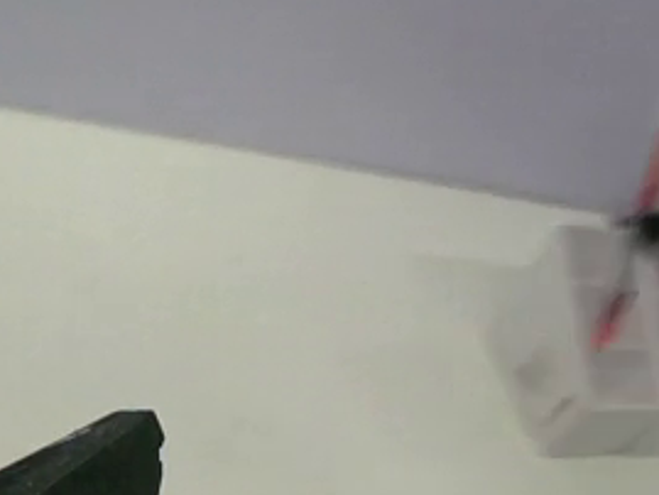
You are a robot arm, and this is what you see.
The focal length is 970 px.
> Tell me if point column 219, row 425 is beyond 40 cm from the camera. Write 1 for yes and 0 for no.
1
> need distance point column 79, row 236 to point column 657, row 20
Give it in cm. Leave out the unit.
58.5
> Give the depth of point column 464, row 300 relative to the camera. Give it in cm. Leave out the unit.
88.5
